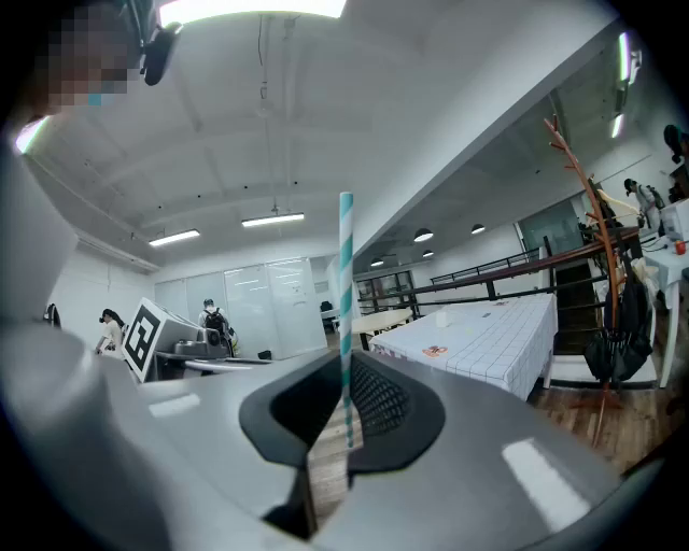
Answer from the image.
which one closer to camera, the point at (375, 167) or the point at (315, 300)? The point at (375, 167)
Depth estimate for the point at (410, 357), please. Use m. 0.77 metres
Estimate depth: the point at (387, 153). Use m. 2.16 metres
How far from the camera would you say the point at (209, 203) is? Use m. 2.68 metres
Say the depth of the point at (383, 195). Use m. 2.49 metres
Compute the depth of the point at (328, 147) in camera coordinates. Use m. 2.50 metres
